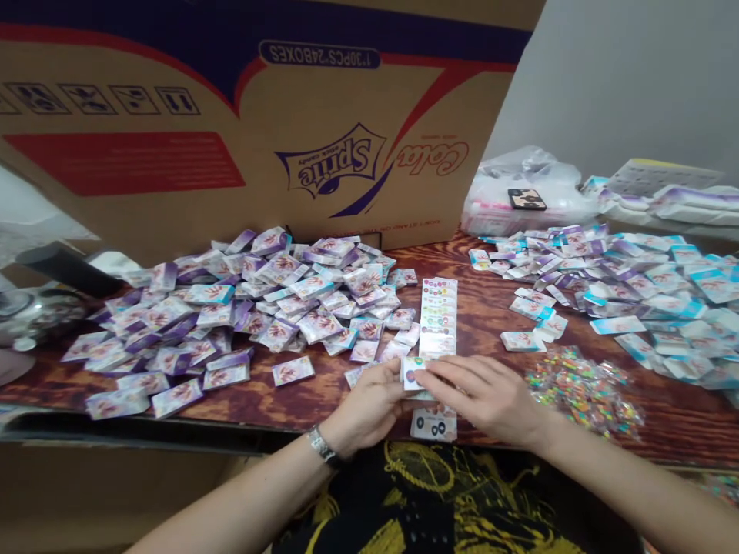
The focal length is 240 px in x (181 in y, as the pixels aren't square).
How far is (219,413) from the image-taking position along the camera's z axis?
388 mm

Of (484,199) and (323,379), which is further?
(484,199)

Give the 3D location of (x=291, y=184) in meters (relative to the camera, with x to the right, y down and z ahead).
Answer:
(-0.127, -0.206, 0.424)

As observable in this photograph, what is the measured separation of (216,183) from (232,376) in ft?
1.320

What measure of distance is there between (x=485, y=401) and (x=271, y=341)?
13.00 inches

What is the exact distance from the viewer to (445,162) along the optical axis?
459 mm

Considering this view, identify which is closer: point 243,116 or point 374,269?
point 243,116

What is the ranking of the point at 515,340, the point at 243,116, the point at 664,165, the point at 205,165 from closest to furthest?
the point at 243,116
the point at 205,165
the point at 515,340
the point at 664,165

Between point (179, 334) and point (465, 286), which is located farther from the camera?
point (465, 286)

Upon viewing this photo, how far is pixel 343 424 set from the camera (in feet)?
0.778

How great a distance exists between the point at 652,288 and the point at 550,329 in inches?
9.85

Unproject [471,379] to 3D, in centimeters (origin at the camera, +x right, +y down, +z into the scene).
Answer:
(10.0, 13.3, 22.4)

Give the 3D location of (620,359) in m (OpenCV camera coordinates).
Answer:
(0.487, 0.213, 0.413)

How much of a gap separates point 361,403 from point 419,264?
1.472 ft

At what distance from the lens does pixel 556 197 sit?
1.905 ft

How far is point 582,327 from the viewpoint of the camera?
467 millimetres

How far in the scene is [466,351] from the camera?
17.31 inches

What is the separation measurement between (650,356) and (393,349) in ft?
1.632

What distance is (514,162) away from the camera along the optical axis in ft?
2.366

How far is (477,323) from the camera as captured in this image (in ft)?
1.564

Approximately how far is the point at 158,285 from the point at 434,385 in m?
0.461

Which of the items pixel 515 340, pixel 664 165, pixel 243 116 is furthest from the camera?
pixel 664 165

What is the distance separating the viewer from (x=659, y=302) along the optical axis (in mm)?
438
